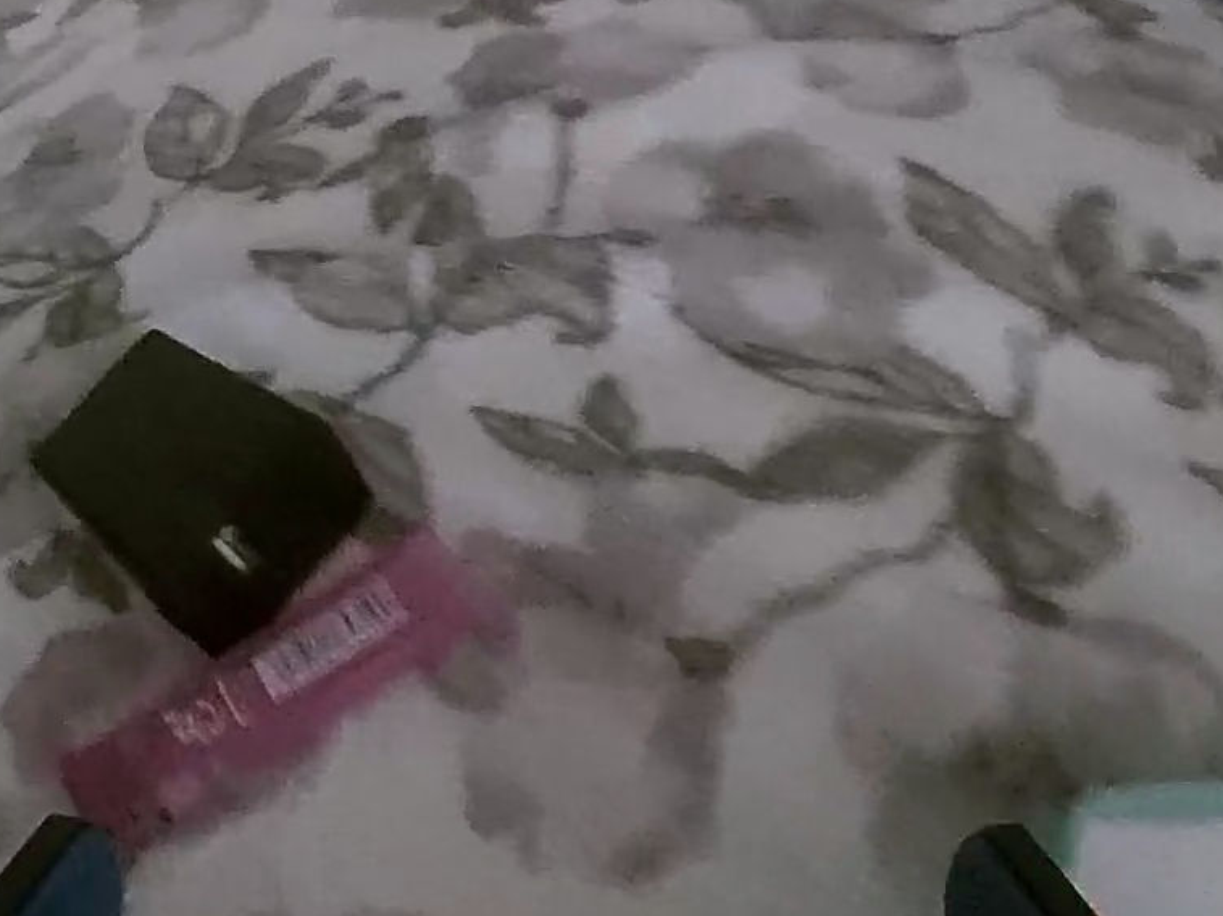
**Question:** Am I right that the black charger block is wider than 0.02 meters? Write 1 for yes and 0 for no.
**Answer:** 1

**Question:** Find the distance between the pink tube at (275, 689) and the black charger block at (202, 487). (Unit: m) Tell me briefly.
**Answer:** Just about 0.035 meters.

**Question:** For my depth test, please say which of the flowered tablecloth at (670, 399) and the black charger block is the farther object. Tell me briefly.
**Answer:** The flowered tablecloth sits farther back.

